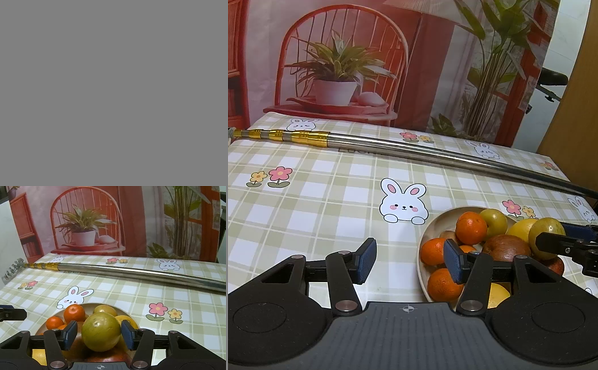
Query: How far is the spot at pixel (x=34, y=283) from me, looking through this camera? Roughly is fine.
Result: 449 millimetres
Query: Tell me how far into the scene the round beige fruit plate seen at (x=43, y=327) sits, measured from the camera. Roughly is fine.
Result: 247 millimetres
Query: Give me the depth of the spot at pixel (x=20, y=348). Roughly is fine.
Result: 57 millimetres
